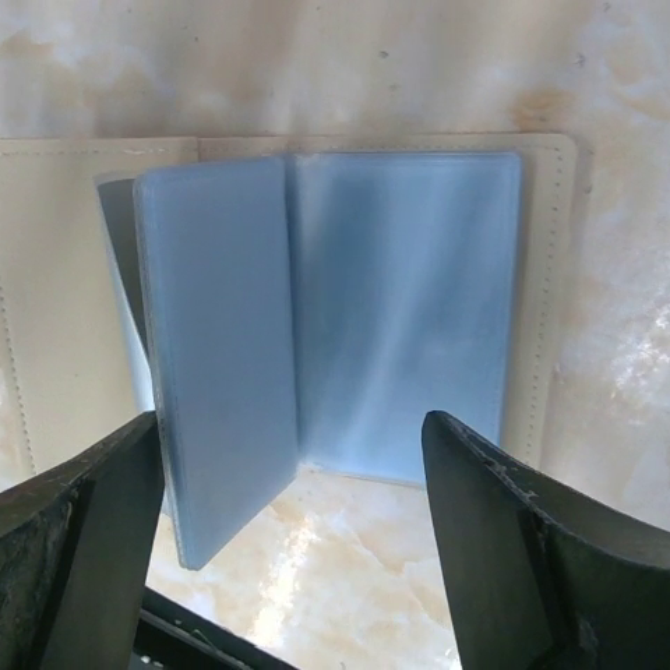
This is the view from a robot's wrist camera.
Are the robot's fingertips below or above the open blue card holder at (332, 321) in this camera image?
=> Below.
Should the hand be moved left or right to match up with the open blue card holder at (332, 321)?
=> Right.
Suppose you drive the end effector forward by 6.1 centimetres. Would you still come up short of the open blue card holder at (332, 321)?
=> No.
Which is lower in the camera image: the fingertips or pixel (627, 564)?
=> Pixel (627, 564).
